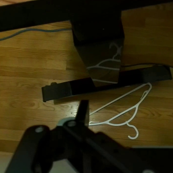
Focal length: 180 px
- How much deeper does the surface at column 132, row 142 sit in the image than the surface at column 112, row 144? Measure in millimetres.
- 825mm.
- So is the floor at column 5, row 78 further from the camera than 2000mm, would you say? Answer yes or no.
- No.
- whats closer to the camera the surface at column 22, row 54 or the surface at column 95, row 141
- The surface at column 95, row 141.
- Need depth of the surface at column 36, row 30 from the camera. Measure in millimetres.
- 1096mm.
